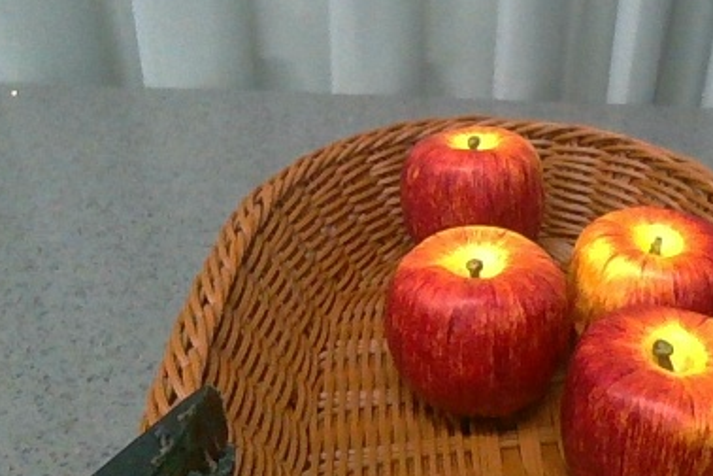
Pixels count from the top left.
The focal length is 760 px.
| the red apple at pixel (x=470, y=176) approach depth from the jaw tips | 23 cm |
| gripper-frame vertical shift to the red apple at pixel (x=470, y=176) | down 8 cm |
